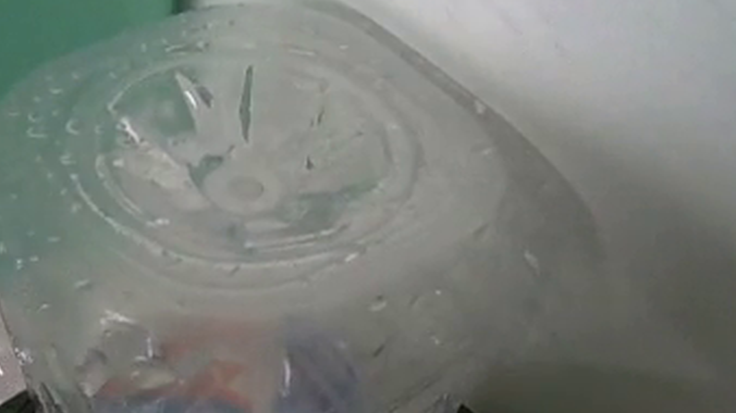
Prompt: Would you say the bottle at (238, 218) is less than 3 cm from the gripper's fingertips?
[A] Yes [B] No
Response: [B]

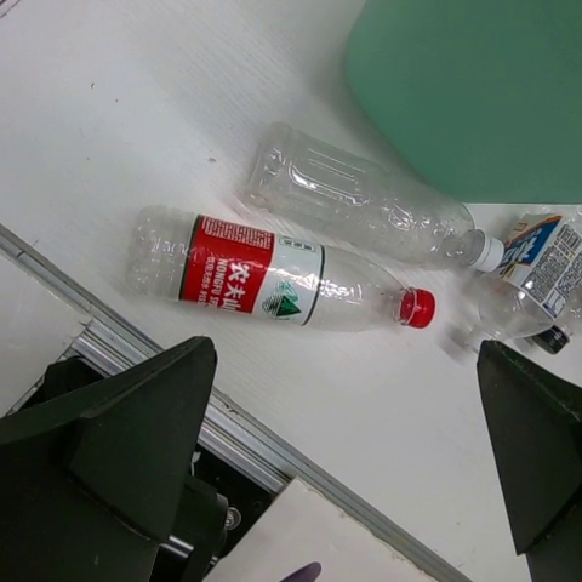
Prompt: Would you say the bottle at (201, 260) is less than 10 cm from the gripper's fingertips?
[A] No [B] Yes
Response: [A]

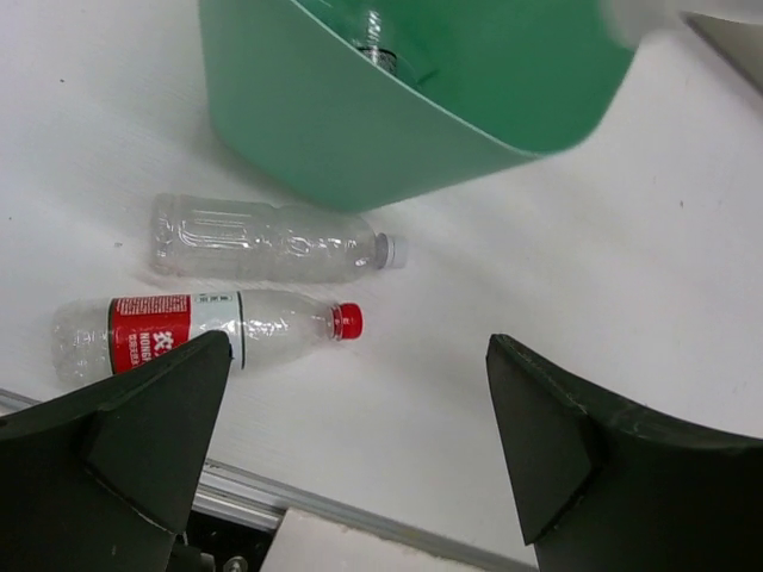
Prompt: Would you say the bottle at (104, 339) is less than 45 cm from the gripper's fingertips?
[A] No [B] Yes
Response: [B]

